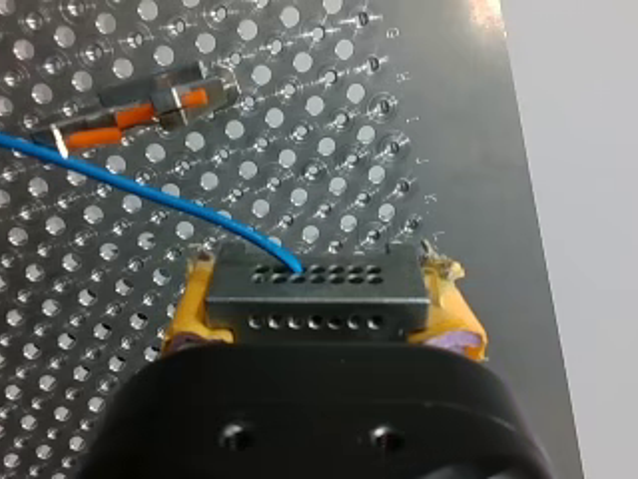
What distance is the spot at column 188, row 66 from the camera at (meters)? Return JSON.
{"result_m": 0.285}
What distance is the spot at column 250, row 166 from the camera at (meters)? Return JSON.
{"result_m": 0.321}
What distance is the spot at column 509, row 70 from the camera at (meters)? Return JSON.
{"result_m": 0.310}
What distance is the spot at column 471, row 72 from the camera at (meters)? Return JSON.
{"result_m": 0.309}
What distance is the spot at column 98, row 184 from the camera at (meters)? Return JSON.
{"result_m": 0.301}
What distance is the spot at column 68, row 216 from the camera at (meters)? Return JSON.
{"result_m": 0.303}
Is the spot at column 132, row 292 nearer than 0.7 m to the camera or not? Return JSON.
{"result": true}
